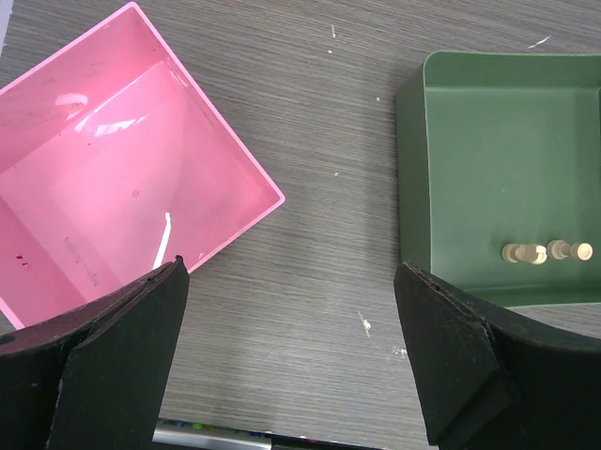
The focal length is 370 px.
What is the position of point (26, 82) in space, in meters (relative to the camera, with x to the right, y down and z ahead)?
(-0.156, -0.082, 0.207)

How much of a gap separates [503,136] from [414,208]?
0.396 ft

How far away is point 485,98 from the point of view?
0.314 m

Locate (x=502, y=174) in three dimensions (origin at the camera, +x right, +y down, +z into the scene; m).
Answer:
(0.174, -0.045, 0.316)

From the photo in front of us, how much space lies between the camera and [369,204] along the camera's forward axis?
303 millimetres

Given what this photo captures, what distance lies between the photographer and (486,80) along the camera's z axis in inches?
11.79

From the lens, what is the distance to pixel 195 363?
287 millimetres

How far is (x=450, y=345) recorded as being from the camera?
101mm

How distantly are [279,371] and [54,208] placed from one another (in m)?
0.213

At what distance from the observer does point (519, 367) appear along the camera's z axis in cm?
7.2

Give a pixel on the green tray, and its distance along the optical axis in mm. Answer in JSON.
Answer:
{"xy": [470, 112], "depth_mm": 313}

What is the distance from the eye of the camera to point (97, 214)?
277 mm

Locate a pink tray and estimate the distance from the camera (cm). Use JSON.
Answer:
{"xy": [113, 178], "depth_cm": 27.9}

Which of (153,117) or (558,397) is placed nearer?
(558,397)

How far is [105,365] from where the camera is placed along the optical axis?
0.082 meters

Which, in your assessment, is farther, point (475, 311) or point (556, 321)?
point (556, 321)

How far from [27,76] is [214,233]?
150mm

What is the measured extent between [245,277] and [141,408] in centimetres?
18.9

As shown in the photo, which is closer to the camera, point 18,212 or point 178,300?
point 178,300
